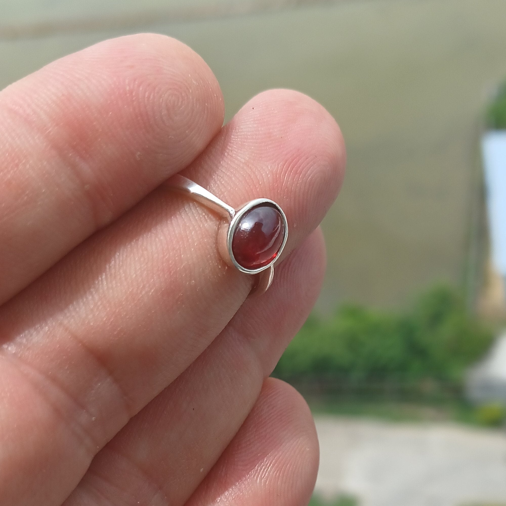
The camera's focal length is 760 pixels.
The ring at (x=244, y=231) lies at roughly 9 cm from the camera.
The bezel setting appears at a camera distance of 9 cm.
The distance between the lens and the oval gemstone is 9 cm.
